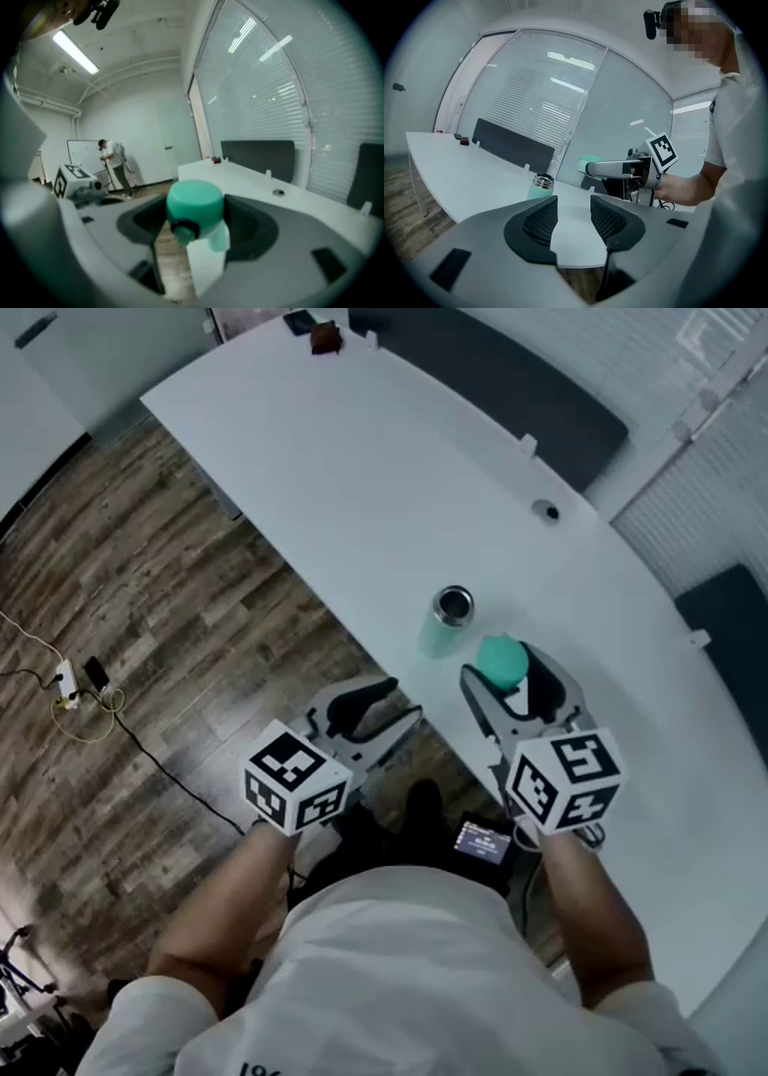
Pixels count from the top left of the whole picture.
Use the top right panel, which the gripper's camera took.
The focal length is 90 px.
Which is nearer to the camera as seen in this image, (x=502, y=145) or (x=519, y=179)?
(x=519, y=179)

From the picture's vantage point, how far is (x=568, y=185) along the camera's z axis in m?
0.751

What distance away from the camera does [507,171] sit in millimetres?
536

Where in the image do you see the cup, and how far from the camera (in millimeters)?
(540, 187), 210 millimeters

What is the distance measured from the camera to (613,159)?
818 millimetres

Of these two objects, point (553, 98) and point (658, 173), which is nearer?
point (658, 173)

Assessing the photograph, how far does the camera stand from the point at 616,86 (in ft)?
2.549

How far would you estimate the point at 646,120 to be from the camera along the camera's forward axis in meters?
0.858

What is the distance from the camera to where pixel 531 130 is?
696 mm

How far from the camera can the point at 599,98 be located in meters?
0.758

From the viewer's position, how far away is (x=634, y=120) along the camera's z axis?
829 millimetres

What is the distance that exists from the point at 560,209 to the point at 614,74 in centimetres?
129.2

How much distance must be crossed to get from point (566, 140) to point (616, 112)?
0.544 meters

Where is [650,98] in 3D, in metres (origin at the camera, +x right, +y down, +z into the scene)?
(0.945, -0.676, 0.857)

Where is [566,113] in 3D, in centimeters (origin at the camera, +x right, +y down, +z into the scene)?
(-7.4, -32.8, 72.8)

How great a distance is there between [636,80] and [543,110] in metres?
1.154

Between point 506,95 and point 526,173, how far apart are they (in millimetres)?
734

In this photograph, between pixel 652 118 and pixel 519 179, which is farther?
pixel 652 118
